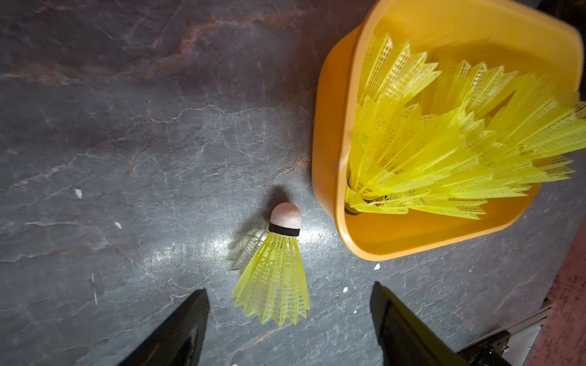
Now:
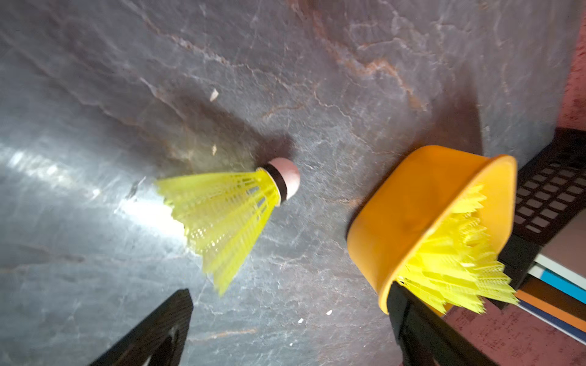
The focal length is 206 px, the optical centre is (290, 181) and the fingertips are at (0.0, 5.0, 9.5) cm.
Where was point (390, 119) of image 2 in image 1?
[262, 64]
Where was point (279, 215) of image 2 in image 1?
[225, 228]
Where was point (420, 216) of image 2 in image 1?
[334, 143]
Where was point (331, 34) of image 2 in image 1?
[116, 64]
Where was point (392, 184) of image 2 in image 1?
[318, 119]
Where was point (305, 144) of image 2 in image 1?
[189, 162]
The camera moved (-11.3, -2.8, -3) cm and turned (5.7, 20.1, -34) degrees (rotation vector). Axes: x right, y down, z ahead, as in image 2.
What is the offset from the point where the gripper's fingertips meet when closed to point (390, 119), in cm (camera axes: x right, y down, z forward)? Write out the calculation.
Match in image 1: (262, 64)
Lens distortion: small
Corrected for the turn = (262, 64) rotated by (-5.7, -20.1, 34) degrees = (258, 67)
Shift in x = 258 - 390 = -132 px
Pixels from centre = 258 - 290 = -32 px
Depth = (focal length × move right - pixels from centre × move ahead) / shift = (206 × (-11.3) - (-32) × (-3)) / (-132) = (-2327.8 - 96) / (-132) = -2423.8 / (-132) = 18.4 cm
Right of the camera ≈ 9.0 cm
Down from the camera ≈ -5.2 cm
From the fingertips = (right, down, depth) - fingertips = (9.0, -5.2, 18.4) - (0.0, 5.0, 9.5) = (9.0, -10.2, 8.9) cm
Would closing now pinch that exact spot? no
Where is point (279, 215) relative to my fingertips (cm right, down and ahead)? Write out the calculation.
Match in image 1: (225, 228)
Lens distortion: small
Corrected for the turn = (225, 228) rotated by (-5.7, -20.1, 34) degrees = (106, 182)
Shift in x = 106 - 279 = -173 px
Pixels from centre = 106 - 290 = -184 px
Depth = (focal length × move right - pixels from centre × move ahead) / shift = (206 × (-11.3) - (-184) × (-3)) / (-173) = (-2327.8 - 552) / (-173) = -2879.8 / (-173) = 16.6 cm
Right of the camera ≈ -0.9 cm
Down from the camera ≈ 2.5 cm
From the fingertips = (right, down, depth) - fingertips = (-0.9, 2.5, 16.6) - (0.0, 5.0, 9.5) = (-0.9, -2.5, 7.1) cm
Would closing now pinch that exact spot? no
